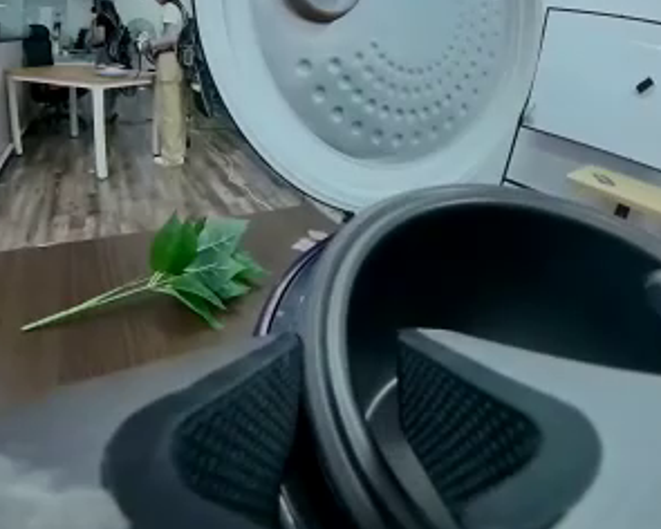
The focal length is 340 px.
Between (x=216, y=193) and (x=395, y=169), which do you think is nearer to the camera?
(x=395, y=169)

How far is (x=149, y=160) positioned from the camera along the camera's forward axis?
261.6cm

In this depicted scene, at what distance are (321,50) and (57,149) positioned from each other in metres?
3.46

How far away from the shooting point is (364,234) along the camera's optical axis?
0.13 meters

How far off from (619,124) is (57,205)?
3.58 meters

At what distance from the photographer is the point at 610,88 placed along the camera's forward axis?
152.5 centimetres

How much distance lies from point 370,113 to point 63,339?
15.51 inches

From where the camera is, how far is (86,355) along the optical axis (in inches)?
12.90

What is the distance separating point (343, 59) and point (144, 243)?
0.46 m

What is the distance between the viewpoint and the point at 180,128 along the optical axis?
98.65 inches

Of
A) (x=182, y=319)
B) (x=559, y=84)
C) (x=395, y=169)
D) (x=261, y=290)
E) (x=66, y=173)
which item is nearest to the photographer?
(x=395, y=169)

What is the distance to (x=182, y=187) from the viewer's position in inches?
91.84

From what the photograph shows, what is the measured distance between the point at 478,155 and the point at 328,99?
0.458 ft

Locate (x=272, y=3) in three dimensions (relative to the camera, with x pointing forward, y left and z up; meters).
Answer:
(0.127, 0.030, 0.121)

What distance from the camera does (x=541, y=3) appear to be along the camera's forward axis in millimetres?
188

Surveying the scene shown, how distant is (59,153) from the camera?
2390 mm

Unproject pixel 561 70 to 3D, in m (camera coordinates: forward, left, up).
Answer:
(1.714, -1.563, 1.202)

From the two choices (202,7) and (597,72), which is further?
(597,72)

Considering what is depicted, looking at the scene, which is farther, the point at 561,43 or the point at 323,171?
the point at 561,43

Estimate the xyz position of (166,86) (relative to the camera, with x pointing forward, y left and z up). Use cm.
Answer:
(222.4, 130.1, 130.8)

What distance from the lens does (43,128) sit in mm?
2774

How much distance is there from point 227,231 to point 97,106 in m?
2.32

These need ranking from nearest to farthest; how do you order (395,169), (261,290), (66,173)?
(395,169)
(261,290)
(66,173)
